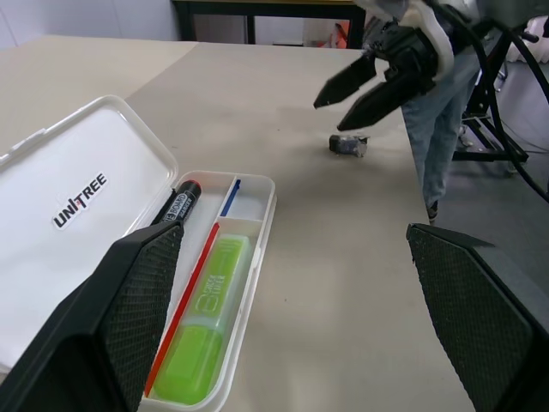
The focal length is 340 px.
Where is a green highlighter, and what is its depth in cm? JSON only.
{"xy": [190, 369], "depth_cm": 16.5}
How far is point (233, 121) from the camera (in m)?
0.408
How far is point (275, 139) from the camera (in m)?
0.377
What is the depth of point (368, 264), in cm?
24.4
